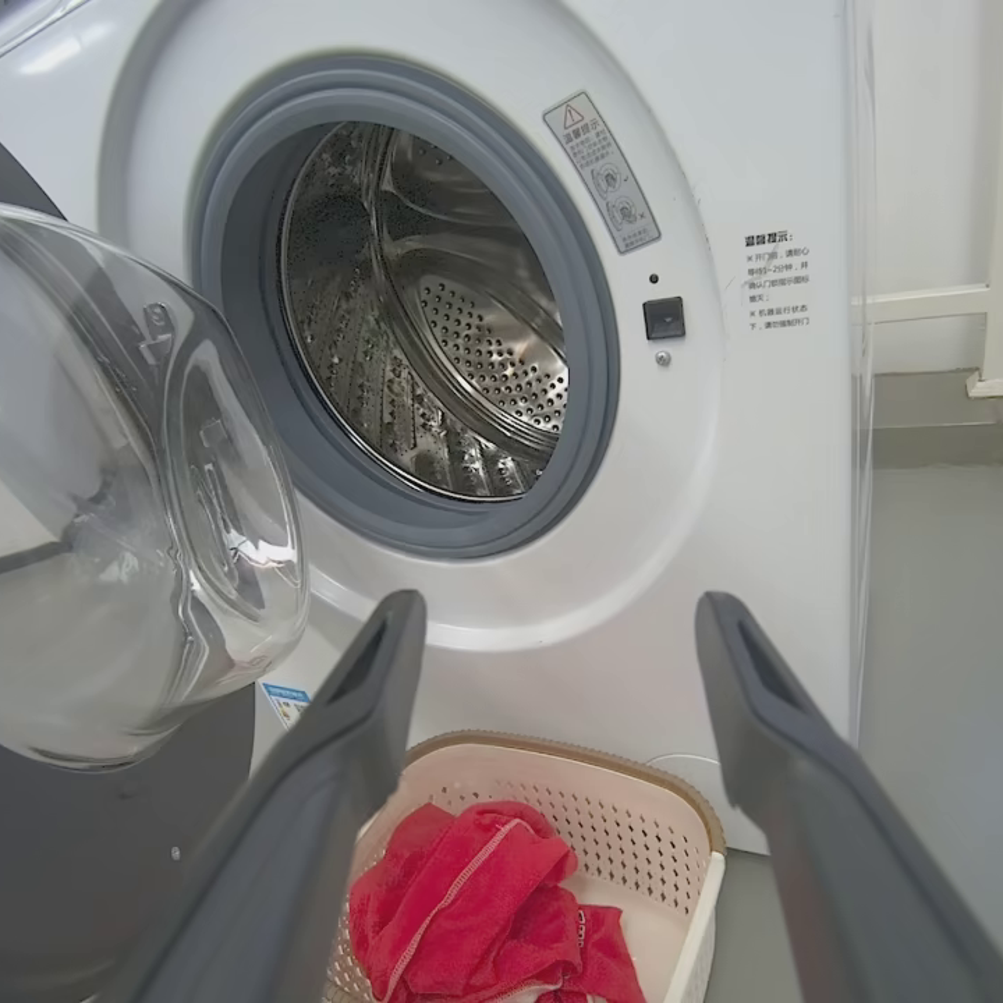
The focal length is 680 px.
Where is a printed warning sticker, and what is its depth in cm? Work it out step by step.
Location: (573, 120)
Endpoints: (565, 102), (645, 244)
Span in pixels = √((645 − 565)² + (244 − 102)²) = 163 px
Real span ≈ 7.9 cm
Distance from the camera = focal length × real span ÷ span in pixels = 680 × 7.9 ÷ 163 = 33.0 cm
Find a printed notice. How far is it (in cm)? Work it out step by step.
Location: (778, 259)
Endpoints: (775, 232), (778, 328)
Span in pixels = √((778 − 775)² + (328 − 232)²) = 96 px
Real span ≈ 4.4 cm
Distance from the camera = focal length × real span ÷ span in pixels = 680 × 4.4 ÷ 96 = 31.2 cm
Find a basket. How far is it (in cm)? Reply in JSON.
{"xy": [634, 819], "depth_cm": 49.9}
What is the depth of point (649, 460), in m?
0.414
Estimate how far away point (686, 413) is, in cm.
38.8
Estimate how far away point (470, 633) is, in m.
0.547
